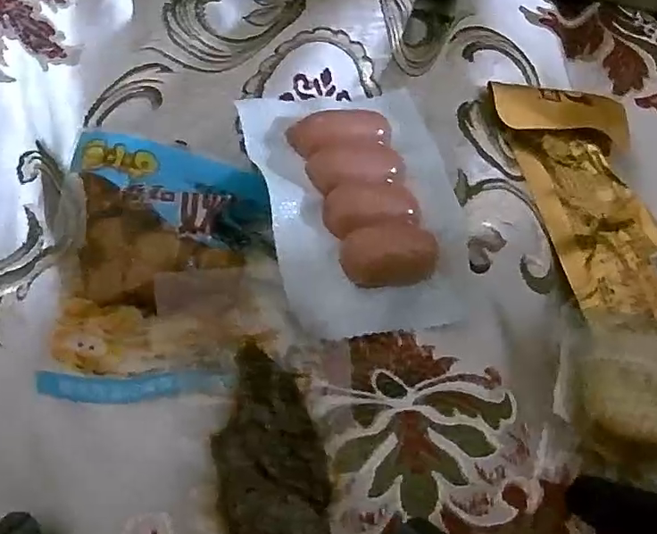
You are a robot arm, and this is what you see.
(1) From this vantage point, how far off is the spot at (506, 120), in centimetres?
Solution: 22.9 cm
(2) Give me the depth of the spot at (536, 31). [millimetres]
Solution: 266 mm
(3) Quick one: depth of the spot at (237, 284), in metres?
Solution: 0.194 m
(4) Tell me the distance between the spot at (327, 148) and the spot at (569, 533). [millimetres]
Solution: 140 mm
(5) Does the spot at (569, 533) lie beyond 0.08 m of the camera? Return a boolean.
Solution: true
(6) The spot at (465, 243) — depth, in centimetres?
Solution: 21.6 cm
